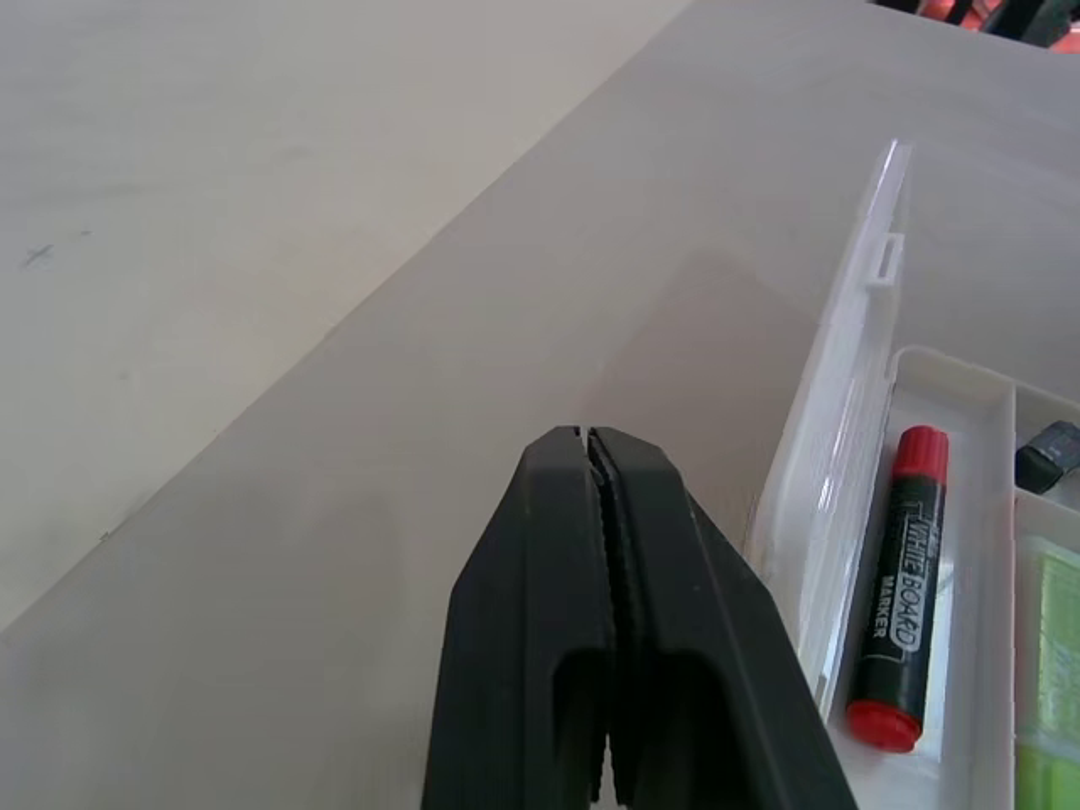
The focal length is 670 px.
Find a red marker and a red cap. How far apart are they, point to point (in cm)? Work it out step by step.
Red marker: pixel (886, 704), depth ~ 16.8 cm
Red cap: pixel (923, 446), depth ~ 22.5 cm
Difference across the image ~ 7.6 cm
Depth difference = 22.5 - 16.8 = 5.7 cm
Total distance = sqrt(difference across the image**2 + depth difference**2) = sqrt(7.6**2 + 5.7**2) = 9.5 cm
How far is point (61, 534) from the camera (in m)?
0.20
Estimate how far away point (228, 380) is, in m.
0.25
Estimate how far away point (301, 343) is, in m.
0.26
